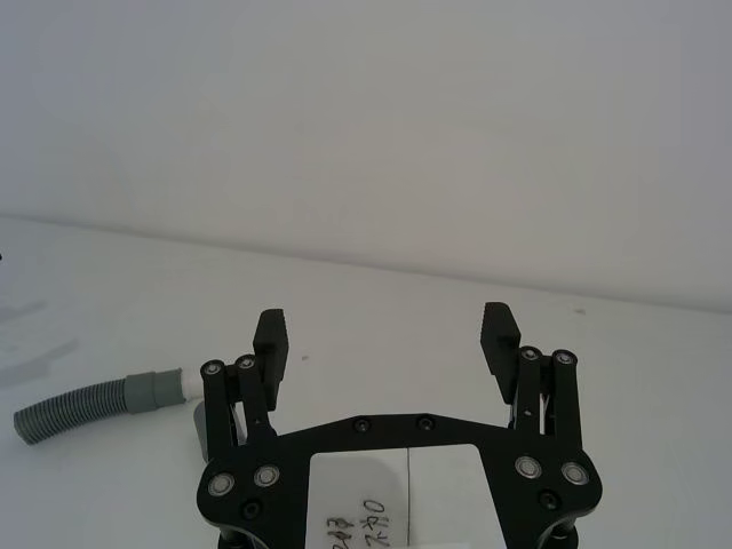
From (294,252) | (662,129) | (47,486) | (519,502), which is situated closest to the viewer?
(519,502)

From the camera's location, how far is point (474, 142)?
14.92 inches

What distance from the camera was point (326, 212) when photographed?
451 mm

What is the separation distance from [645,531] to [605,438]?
60 mm

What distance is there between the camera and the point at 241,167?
0.45 metres

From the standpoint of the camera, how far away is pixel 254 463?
0.341 feet

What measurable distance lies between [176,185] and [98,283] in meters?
0.13

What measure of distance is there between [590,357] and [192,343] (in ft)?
1.05

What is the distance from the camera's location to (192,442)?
0.927 feet

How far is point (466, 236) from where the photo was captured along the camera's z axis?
0.43 m

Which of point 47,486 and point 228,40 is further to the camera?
point 228,40

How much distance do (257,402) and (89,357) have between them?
271mm

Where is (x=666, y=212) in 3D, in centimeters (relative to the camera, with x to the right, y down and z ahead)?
(25.1, -5.2, 37.5)

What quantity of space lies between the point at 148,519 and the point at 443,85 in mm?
358

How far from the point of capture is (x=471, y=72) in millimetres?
351

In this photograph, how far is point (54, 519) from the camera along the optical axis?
24.0 cm

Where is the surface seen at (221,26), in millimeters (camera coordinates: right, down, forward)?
(-124, -209, 375)

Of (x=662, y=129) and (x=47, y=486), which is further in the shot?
(x=662, y=129)

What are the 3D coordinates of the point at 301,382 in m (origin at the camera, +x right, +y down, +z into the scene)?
(-0.049, 0.079, 0.328)

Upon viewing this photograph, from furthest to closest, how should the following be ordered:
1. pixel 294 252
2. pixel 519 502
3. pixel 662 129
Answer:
1. pixel 294 252
2. pixel 662 129
3. pixel 519 502

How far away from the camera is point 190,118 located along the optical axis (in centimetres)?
43.0

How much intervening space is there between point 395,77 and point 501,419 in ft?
0.91

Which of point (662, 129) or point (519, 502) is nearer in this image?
point (519, 502)
